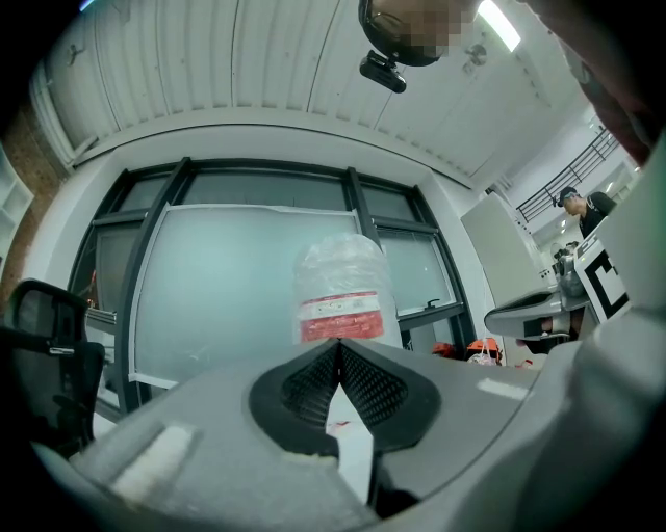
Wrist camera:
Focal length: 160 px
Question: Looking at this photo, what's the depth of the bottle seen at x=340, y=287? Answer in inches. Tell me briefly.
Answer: The range from the camera to the bottle seen at x=340, y=287 is 12.8 in.

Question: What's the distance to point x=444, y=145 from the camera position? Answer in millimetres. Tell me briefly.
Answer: Along the camera's viewing axis, point x=444, y=145 is 1541 mm out.

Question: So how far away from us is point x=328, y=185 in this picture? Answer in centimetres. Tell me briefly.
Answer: Along the camera's viewing axis, point x=328, y=185 is 157.9 cm out.

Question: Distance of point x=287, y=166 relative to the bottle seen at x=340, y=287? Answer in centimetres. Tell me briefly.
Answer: Measured in 3D, the distance from the bottle seen at x=340, y=287 to point x=287, y=166 is 153.9 cm.

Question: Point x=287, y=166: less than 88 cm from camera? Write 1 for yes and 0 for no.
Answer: 0

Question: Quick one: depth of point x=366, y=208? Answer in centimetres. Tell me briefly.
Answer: Point x=366, y=208 is at a depth of 129.1 cm.

